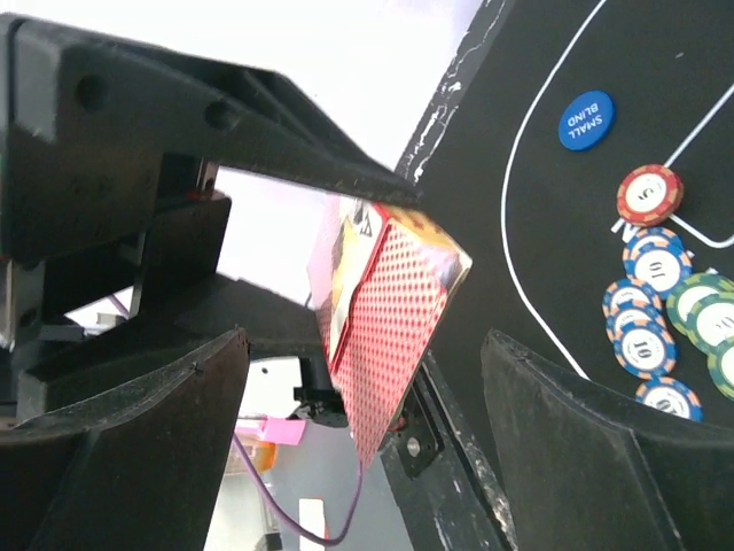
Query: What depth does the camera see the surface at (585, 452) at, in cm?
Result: 7.7 cm
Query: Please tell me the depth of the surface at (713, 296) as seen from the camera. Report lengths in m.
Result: 0.264 m
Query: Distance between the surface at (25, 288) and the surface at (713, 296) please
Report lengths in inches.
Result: 13.2 in
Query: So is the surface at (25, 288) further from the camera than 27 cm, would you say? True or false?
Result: false
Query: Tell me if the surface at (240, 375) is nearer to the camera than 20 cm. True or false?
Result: true
